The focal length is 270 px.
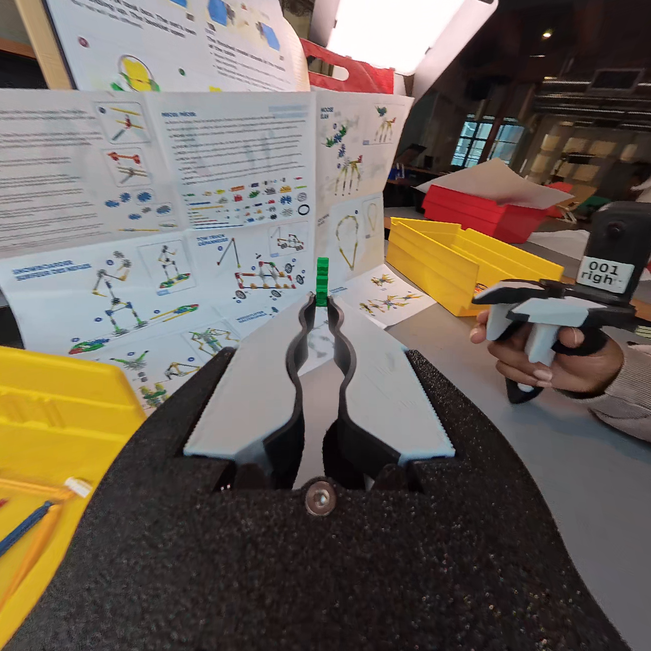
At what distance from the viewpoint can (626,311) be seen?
0.731 feet

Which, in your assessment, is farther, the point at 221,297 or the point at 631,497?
the point at 221,297

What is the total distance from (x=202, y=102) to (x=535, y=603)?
1.234ft

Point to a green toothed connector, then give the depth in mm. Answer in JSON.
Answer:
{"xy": [322, 278], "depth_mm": 146}

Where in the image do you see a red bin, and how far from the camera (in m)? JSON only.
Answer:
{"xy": [475, 211], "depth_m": 0.784}

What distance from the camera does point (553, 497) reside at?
0.235m

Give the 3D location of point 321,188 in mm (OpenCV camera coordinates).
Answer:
(-6, -210, 418)

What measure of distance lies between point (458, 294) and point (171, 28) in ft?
1.677

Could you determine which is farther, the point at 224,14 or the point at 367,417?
the point at 224,14

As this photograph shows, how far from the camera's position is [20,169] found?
0.230 meters

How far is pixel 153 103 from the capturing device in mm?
247

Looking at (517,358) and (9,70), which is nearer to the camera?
(517,358)

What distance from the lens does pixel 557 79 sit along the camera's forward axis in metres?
4.558

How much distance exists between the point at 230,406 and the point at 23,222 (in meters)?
0.341

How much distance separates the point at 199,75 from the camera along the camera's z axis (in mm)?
315

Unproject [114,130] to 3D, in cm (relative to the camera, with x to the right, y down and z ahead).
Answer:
(-18.8, -17.4, 24.4)

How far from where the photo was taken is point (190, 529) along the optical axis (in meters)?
0.048

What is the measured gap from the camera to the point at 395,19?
48.9 cm

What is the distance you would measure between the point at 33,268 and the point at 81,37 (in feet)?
0.731
